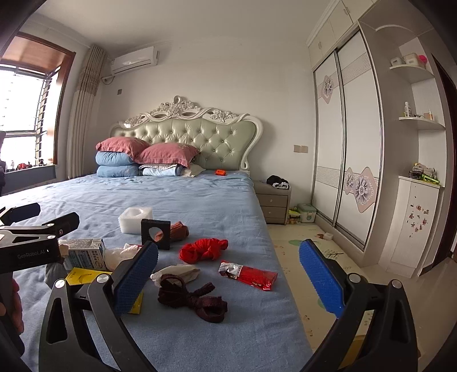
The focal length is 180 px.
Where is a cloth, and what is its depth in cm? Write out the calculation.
Position in the image: (205, 248)
Edge pixels: (201, 238), (205, 259)
Size in the image = sqrt((205 - 201)^2 + (259 - 238)^2) = 21 px
True size ≈ 4.2 cm
Distance from the camera = focal length * true size / size in the image = 180 * 4.2 / 21 = 36.0 cm
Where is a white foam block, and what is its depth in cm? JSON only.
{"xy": [130, 219], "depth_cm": 40.6}
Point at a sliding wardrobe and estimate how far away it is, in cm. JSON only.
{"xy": [348, 133], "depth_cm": 131.8}
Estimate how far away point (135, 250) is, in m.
0.26
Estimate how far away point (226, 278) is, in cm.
28.2
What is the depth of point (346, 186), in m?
1.39
